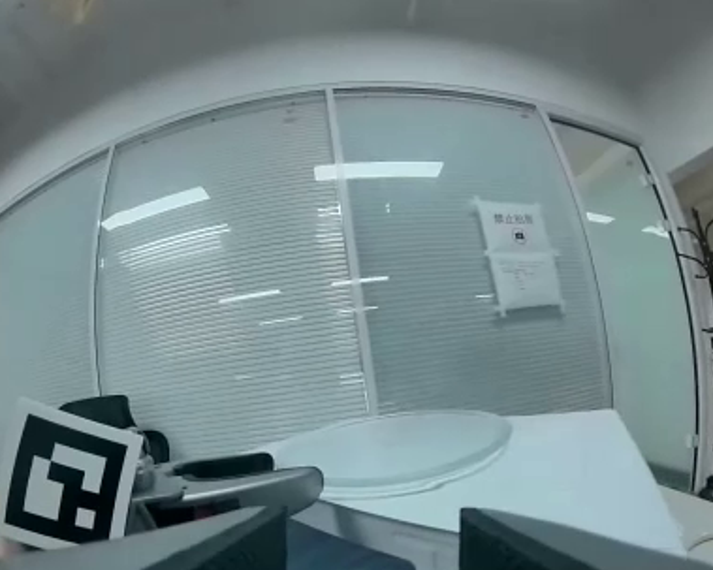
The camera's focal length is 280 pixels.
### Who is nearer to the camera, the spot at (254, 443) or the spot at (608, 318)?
the spot at (254, 443)

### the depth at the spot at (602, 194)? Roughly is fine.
50 inches

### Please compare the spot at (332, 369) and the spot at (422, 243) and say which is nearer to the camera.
the spot at (332, 369)

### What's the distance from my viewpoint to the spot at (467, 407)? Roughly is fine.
35 inches

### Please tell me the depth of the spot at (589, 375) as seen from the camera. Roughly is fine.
37 inches

